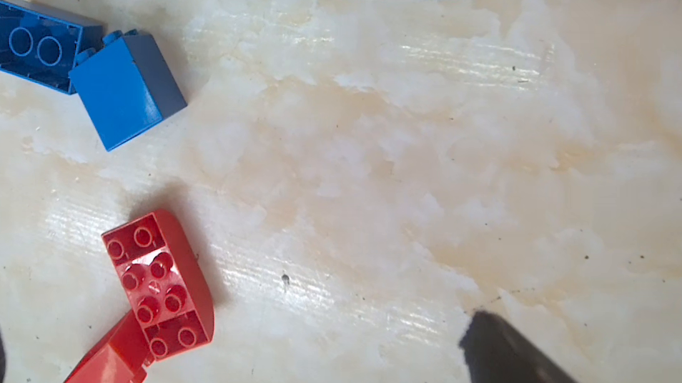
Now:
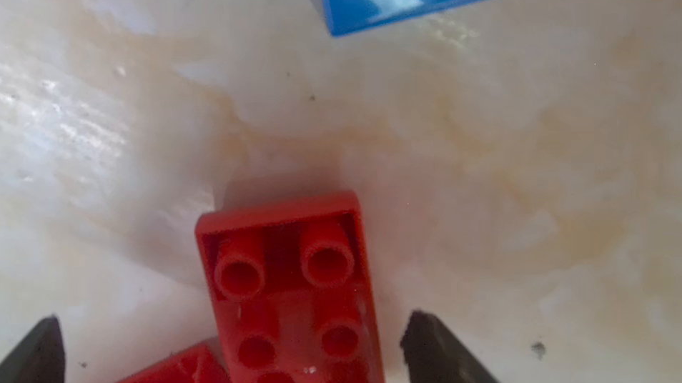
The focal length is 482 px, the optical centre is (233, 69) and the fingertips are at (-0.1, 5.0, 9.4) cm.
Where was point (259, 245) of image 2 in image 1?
[121, 235]
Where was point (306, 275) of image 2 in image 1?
[138, 243]
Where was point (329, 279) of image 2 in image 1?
[145, 243]
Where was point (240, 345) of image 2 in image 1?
[128, 285]
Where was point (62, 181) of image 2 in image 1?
[65, 232]
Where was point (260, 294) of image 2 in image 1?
[128, 257]
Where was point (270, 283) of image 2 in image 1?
[128, 251]
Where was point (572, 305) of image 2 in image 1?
[291, 250]
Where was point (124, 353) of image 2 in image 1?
[106, 317]
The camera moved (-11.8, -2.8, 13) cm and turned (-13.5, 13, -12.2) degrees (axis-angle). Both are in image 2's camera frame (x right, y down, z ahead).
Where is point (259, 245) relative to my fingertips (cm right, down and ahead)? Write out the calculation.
Match in image 1: (121, 235)
Lens distortion: small
Without the rotation = (121, 235) rotated by (13.5, -13, 12.2) degrees = (-17, 85)
Disparity in x = -17 − 259 = -276 px
Pixels from centre = -17 − 233 = -250 px
Depth = (focal length × move right − pixels from centre × move ahead) ÷ disparity = (482 × (-11.8) − (-250) × 13) ÷ (-276) = (-5687.6 − (-3250)) ÷ (-276) = -2437.6 ÷ (-276) = 8.8 cm
Right of the camera ≈ 0.5 cm
Down from the camera ≈ 3.0 cm
Offset = (right, down, depth) − fingertips = (0.5, 3.0, 8.8) − (-0.1, 5.0, 9.4) = (0.6, -2.0, -0.6) cm
Would the fingertips close on that exact spot? no
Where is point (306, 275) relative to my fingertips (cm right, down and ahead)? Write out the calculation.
Match in image 1: (138, 243)
Lens distortion: small
Without the rotation = (138, 243) rotated by (13.5, -13, 12.2) degrees = (1, 96)
Disparity in x = 1 − 306 = -305 px
Pixels from centre = 1 − 233 = -232 px
Depth = (focal length × move right − pixels from centre × move ahead) ÷ disparity = (482 × (-11.8) − (-232) × 13) ÷ (-305) = (-5687.6 − (-3016)) ÷ (-305) = -2671.6 ÷ (-305) = 8.8 cm
Right of the camera ≈ 1.3 cm
Down from the camera ≈ 3.5 cm
Offset = (right, down, depth) − fingertips = (1.3, 3.5, 8.8) − (-0.1, 5.0, 9.4) = (1.4, -1.5, -0.6) cm
Would the fingertips close on that exact spot? maybe
